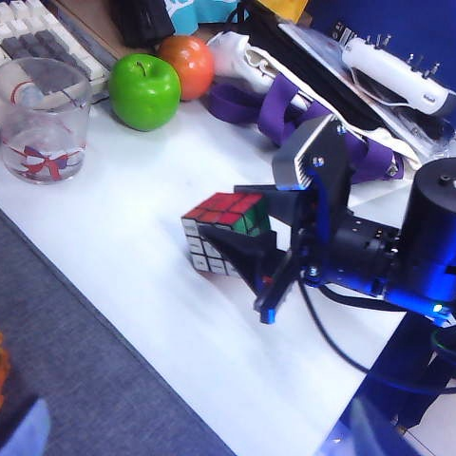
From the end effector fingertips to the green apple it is 42 centimeters.
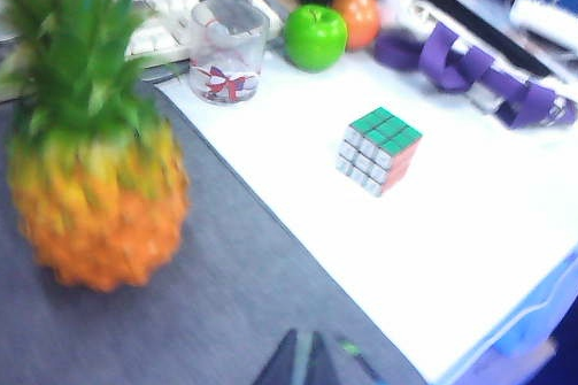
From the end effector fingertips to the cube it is 40 centimeters.
